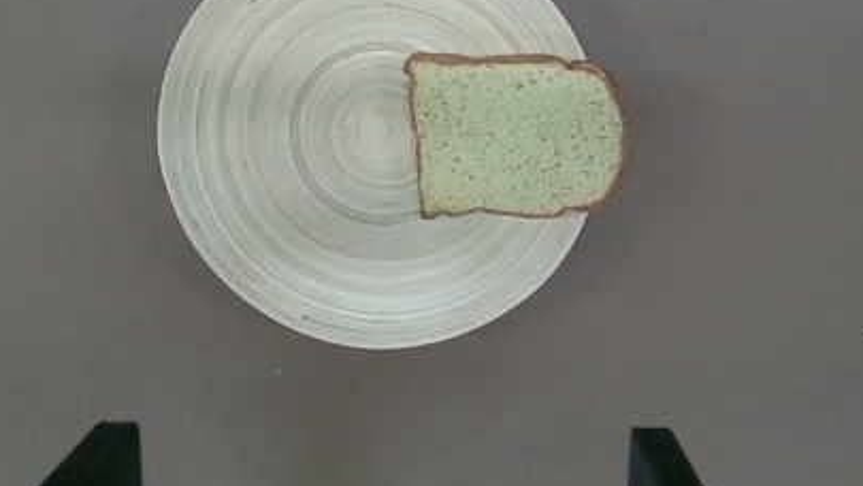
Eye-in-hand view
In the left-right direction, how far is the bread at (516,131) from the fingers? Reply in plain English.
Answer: For the bread at (516,131): 2.3 inches right.
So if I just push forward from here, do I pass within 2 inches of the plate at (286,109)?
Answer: no
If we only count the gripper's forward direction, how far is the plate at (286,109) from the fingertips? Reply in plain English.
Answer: Approx. 16.4 inches.
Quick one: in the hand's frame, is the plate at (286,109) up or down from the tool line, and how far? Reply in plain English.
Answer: Move the gripper 1.6 inches up.
